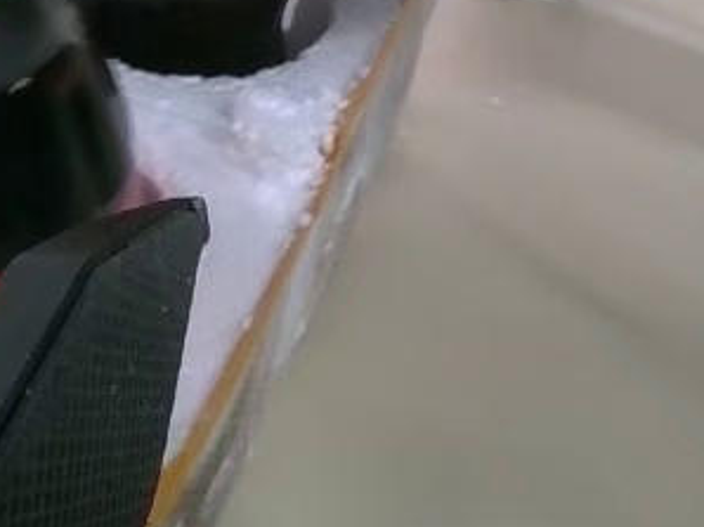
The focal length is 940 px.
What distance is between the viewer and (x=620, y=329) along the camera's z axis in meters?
0.299

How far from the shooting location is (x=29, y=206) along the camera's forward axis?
0.456ft

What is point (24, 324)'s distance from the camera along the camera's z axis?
7.1 centimetres

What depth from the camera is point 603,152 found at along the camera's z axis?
0.359 metres

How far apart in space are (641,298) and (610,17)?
18.1 centimetres

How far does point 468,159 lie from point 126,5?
16.5cm

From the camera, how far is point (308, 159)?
0.615 ft

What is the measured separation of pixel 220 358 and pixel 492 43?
285 millimetres

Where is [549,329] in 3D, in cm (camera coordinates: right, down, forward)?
(6.3, 2.1, 29.5)

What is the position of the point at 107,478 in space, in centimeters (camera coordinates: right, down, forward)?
(-1.9, 1.7, 7.9)

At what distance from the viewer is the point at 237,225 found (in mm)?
178

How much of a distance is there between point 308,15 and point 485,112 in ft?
0.499

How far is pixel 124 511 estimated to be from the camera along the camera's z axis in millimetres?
83

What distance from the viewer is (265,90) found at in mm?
199

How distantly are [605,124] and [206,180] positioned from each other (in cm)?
23.1

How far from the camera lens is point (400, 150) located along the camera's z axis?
0.343 m

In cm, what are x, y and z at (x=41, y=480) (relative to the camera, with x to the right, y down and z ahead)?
(-2.1, 1.5, 6.8)

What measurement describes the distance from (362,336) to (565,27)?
21.3cm
